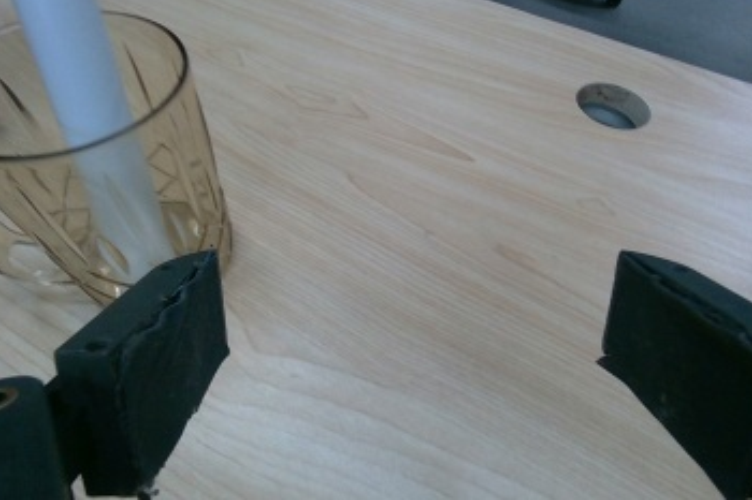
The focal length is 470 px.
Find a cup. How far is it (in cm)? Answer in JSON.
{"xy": [20, 224], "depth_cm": 15.0}
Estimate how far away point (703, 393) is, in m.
0.071
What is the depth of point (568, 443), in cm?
18.5
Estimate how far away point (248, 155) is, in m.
0.269
